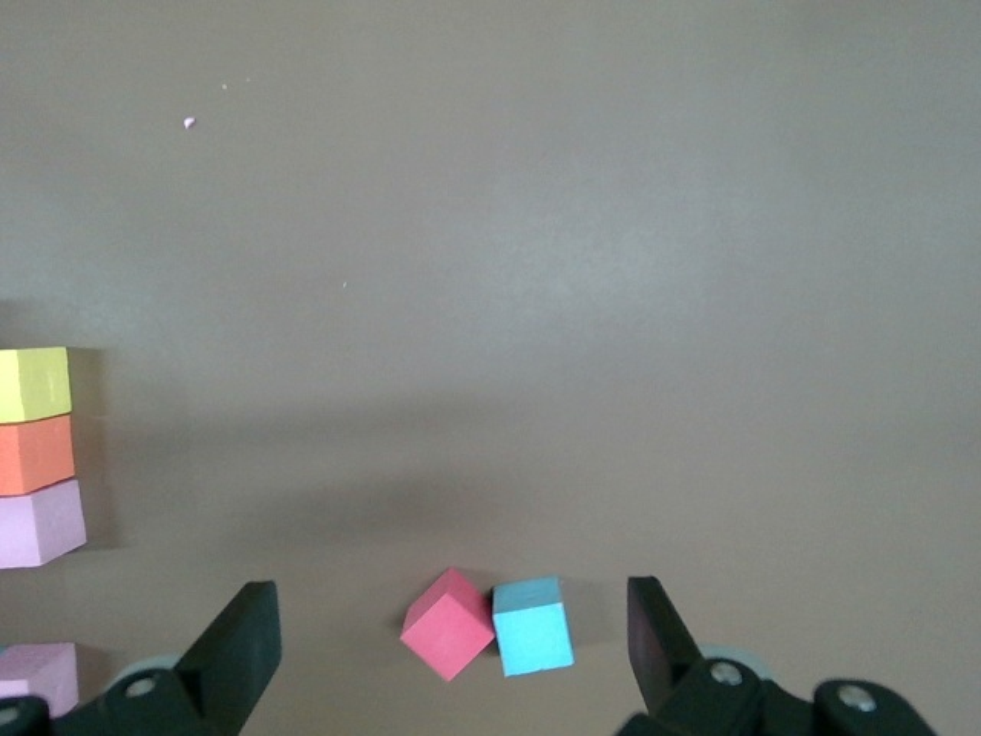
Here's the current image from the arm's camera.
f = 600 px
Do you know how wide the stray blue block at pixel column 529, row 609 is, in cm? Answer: That'd be about 6.2 cm.
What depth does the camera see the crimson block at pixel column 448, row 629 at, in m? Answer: Close to 0.517 m.
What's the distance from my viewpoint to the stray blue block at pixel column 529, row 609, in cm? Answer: About 52.2 cm from the camera.
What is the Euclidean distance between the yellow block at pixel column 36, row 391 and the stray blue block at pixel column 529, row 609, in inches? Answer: roughly 18.6 in
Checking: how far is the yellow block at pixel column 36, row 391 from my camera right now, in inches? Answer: Around 20.3 in.
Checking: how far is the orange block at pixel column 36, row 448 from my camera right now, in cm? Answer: 51.7 cm, roughly.
